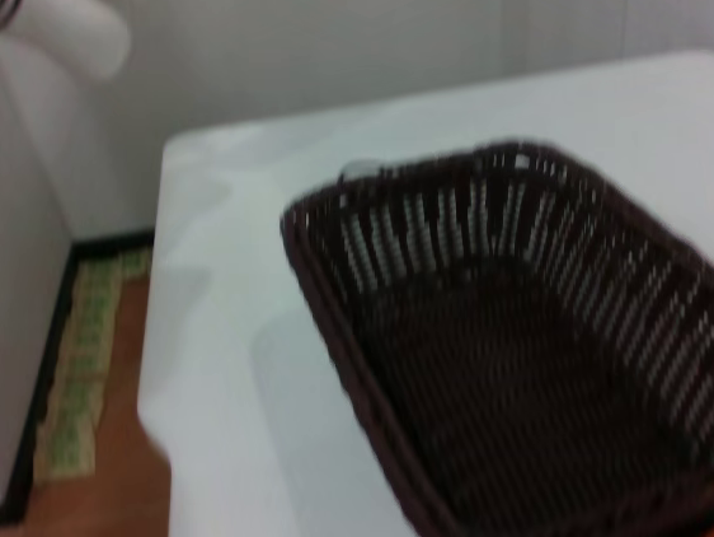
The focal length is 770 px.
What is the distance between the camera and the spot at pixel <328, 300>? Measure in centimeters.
41.1 centimetres
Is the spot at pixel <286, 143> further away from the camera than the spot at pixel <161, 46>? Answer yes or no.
No
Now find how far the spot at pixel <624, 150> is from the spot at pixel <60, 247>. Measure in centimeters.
139.2 centimetres
